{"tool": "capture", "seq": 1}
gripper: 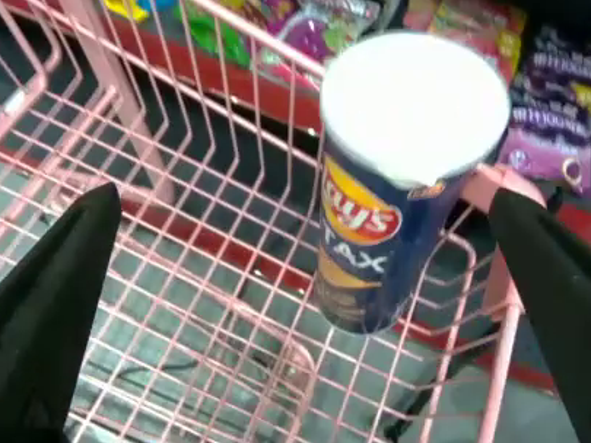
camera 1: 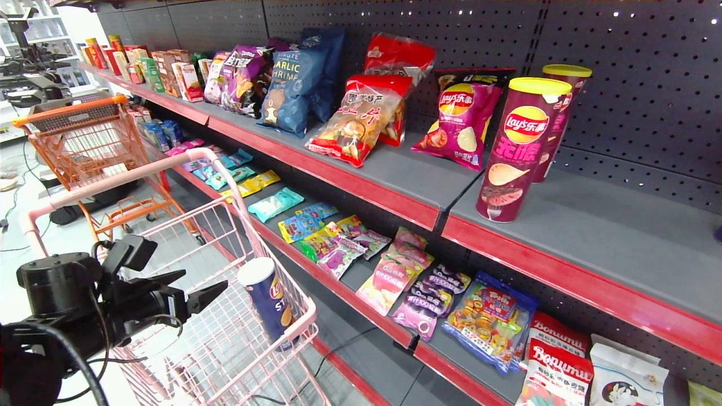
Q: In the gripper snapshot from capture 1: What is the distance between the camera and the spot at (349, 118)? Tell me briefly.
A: 6.9 inches.
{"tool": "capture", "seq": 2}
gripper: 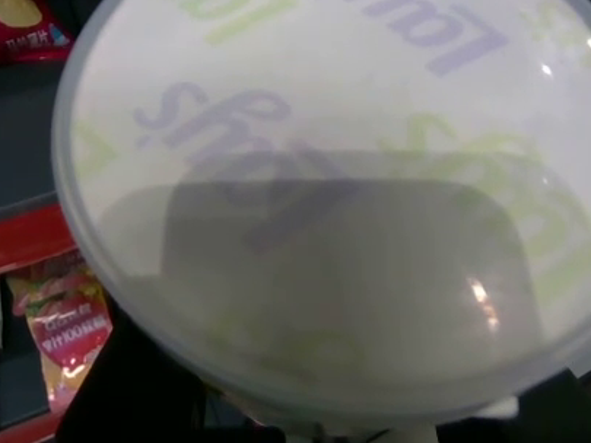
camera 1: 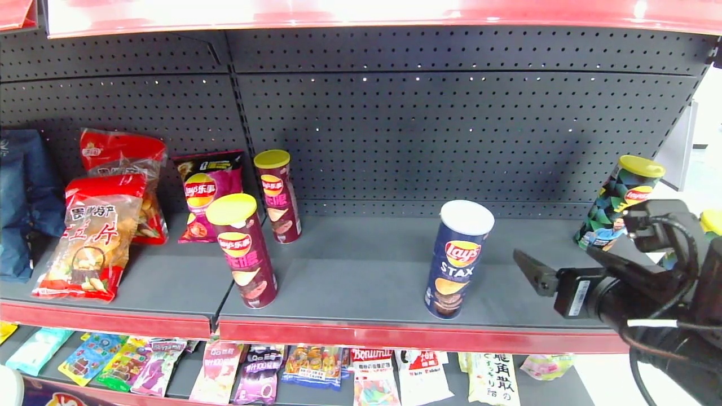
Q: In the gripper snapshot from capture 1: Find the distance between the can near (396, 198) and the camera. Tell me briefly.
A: Its depth is about 7.1 inches.
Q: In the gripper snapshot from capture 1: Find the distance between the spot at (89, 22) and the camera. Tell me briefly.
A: The depth is 14.0 inches.
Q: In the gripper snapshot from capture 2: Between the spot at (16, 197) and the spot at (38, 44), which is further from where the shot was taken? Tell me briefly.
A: That's the spot at (38, 44).
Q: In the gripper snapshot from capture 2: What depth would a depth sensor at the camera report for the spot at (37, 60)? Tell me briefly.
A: Roughly 17.4 inches from the viewpoint.
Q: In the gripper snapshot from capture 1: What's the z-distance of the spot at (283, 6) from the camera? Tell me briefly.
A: 22.1 inches or so.
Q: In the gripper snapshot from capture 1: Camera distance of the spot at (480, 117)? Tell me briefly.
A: It's about 7.0 inches away.
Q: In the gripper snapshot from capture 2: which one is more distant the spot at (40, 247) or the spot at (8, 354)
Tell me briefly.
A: I think the spot at (8, 354).
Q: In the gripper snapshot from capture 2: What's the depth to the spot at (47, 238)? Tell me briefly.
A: Looks like 13.2 inches.
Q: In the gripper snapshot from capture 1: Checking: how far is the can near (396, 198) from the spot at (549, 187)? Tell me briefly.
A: They're about 16.9 inches apart.
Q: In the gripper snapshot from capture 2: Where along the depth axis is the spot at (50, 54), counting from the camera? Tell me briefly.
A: Estimated at 17.4 inches.
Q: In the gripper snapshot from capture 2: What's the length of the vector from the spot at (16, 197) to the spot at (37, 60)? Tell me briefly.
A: It's about 7.0 inches.
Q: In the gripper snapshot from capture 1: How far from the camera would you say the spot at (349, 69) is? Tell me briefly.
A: That's 7.2 inches.
